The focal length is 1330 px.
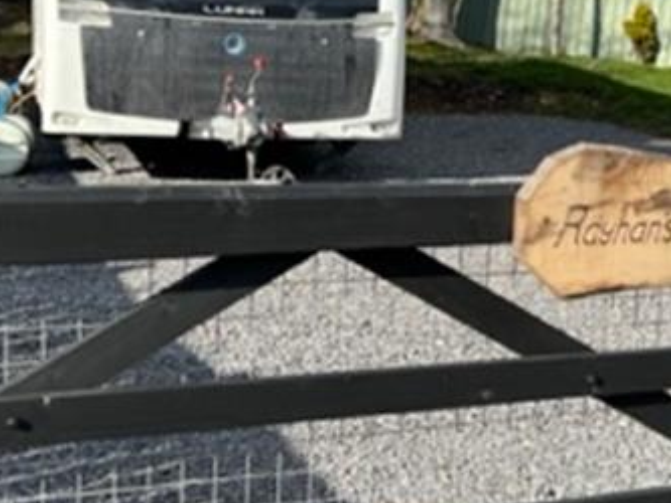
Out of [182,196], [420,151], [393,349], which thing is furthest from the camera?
[420,151]

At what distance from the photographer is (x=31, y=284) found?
6477 millimetres

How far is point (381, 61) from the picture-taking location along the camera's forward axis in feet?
31.3

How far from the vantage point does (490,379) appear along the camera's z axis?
2495 millimetres

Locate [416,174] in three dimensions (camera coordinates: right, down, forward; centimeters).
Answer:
(66, -63, 1087)

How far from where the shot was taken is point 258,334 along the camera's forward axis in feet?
20.4

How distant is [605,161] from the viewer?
2459 mm

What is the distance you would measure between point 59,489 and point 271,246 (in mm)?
2273

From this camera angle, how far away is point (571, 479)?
469cm

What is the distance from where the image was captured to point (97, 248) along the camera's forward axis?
226 cm

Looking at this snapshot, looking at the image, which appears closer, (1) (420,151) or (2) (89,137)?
(2) (89,137)

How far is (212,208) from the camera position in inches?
89.8

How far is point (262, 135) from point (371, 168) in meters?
2.12

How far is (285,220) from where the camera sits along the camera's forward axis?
232 cm

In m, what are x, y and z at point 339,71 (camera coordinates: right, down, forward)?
(0.03, -1.27, 9.39)

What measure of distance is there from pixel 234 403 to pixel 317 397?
149mm

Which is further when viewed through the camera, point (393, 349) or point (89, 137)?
point (89, 137)

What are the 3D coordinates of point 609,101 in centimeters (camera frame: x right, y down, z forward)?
(312, -171, 1494)

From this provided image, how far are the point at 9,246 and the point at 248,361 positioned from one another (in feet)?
12.1

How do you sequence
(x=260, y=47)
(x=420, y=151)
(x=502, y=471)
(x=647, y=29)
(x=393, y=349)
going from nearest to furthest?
(x=502, y=471) → (x=393, y=349) → (x=260, y=47) → (x=420, y=151) → (x=647, y=29)

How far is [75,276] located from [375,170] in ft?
15.7

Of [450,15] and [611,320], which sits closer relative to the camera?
[611,320]

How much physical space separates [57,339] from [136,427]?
3412mm
